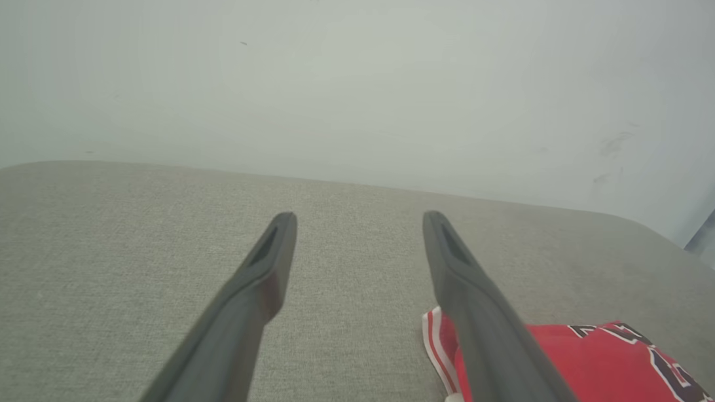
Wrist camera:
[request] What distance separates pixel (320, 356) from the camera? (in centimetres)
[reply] approx. 23 centimetres
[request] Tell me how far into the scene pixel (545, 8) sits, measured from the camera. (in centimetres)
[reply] approx. 57 centimetres
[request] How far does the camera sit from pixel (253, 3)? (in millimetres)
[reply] approx. 512 millimetres
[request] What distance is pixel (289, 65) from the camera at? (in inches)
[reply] approx. 22 inches
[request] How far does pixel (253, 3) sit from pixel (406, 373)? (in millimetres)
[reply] approx. 563 millimetres
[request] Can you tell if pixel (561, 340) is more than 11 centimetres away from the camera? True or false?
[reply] true
